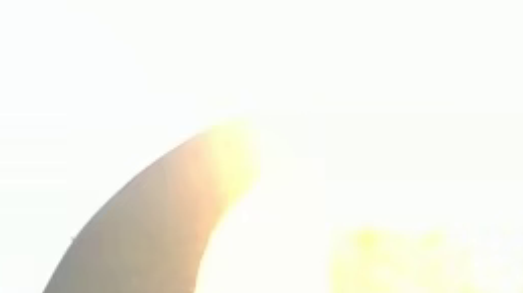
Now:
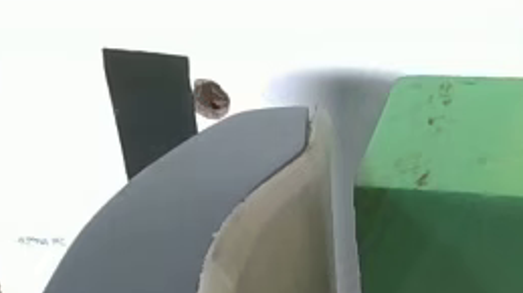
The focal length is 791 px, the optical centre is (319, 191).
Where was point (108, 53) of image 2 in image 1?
out of view
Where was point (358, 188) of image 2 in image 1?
out of view
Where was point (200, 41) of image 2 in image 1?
out of view
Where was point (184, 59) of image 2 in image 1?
out of view
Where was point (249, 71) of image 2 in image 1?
out of view
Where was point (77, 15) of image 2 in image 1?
out of view
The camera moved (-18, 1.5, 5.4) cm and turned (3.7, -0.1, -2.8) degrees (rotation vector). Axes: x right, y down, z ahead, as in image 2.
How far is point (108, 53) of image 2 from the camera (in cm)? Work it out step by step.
Match in image 1: out of view, so can't triangulate
Depth by eye ≈ 17.1 cm
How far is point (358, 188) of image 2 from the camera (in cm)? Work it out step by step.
Match in image 1: out of view, so can't triangulate
Depth by eye ≈ 12.4 cm
